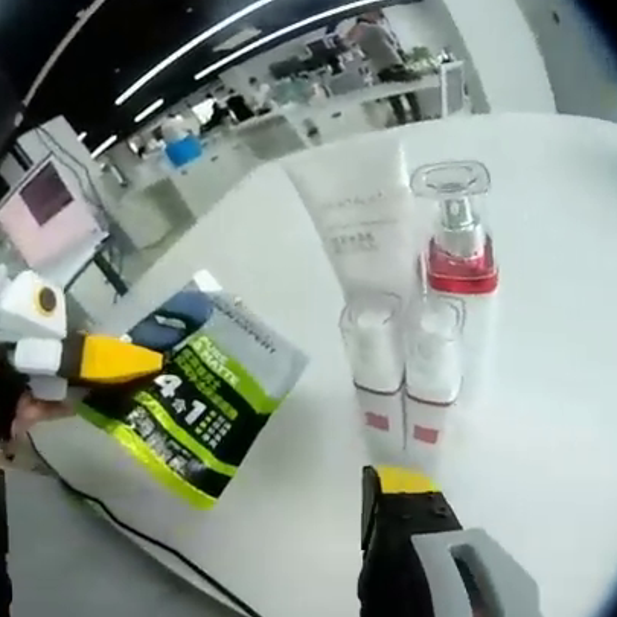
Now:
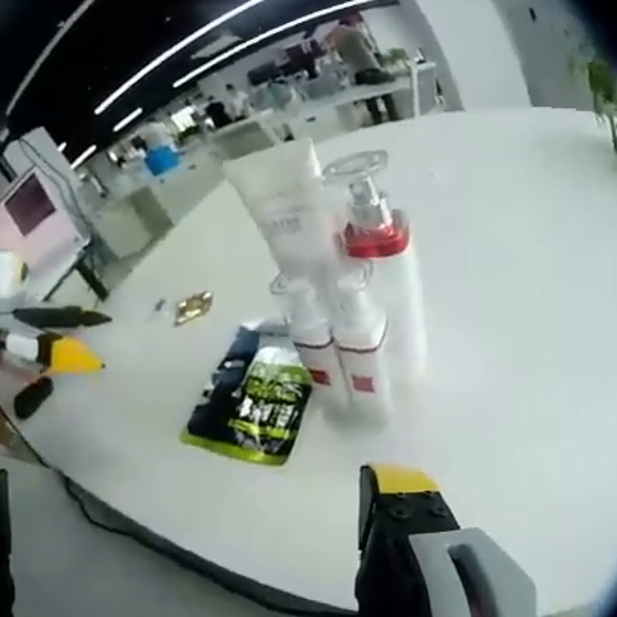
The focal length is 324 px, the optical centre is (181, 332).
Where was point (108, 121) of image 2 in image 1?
[129, 111]
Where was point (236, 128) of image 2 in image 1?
[261, 122]
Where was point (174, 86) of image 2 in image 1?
[196, 78]
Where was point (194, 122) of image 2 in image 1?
[215, 115]
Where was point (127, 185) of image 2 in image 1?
[147, 175]
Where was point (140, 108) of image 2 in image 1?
[162, 100]
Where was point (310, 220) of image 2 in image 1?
[386, 237]
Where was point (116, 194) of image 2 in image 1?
[136, 184]
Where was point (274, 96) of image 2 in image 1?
[297, 91]
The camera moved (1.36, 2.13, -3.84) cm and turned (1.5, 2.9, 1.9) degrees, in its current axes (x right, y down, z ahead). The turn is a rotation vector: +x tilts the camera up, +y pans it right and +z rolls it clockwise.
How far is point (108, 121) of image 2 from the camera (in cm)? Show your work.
Same point in image 1: (129, 111)
Lens distortion: too large to triangulate
Depth by eye ≈ 411.4 cm
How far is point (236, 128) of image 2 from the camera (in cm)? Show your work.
Same point in image 1: (261, 122)
Lens distortion: too large to triangulate
Depth by eye ≈ 181.1 cm
